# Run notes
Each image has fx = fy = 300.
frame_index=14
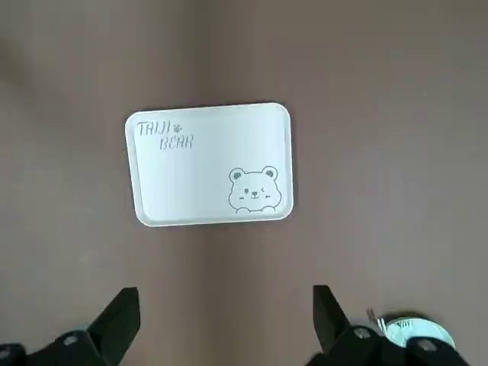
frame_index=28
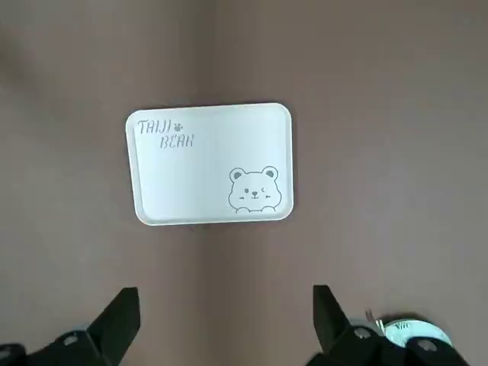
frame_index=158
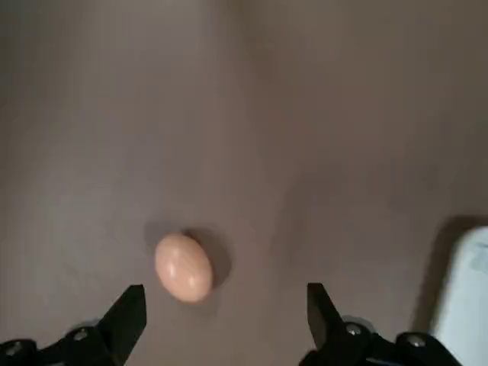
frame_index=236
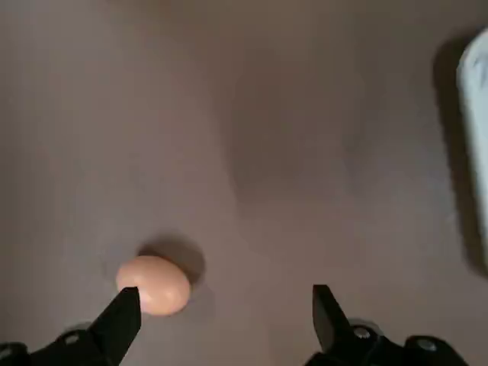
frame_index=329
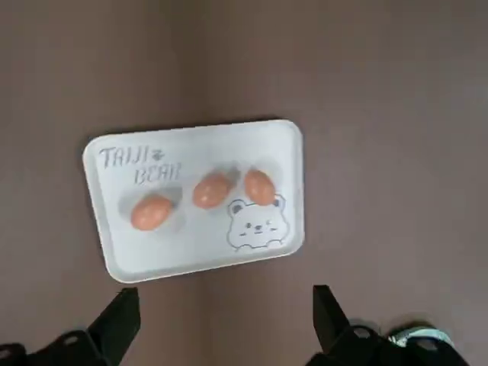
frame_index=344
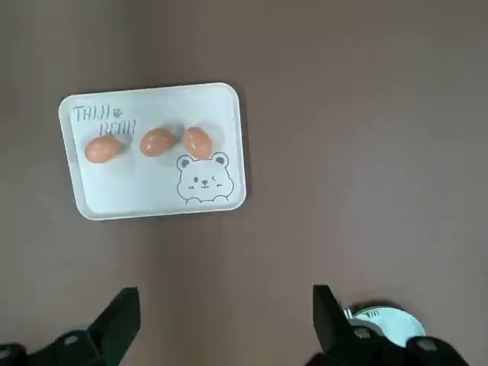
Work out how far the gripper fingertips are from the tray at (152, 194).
41.1 cm

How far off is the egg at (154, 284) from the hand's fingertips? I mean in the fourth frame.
9.2 cm

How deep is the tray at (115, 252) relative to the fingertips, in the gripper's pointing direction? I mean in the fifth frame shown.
27.4 cm

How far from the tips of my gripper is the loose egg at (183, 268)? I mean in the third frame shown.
9.0 cm

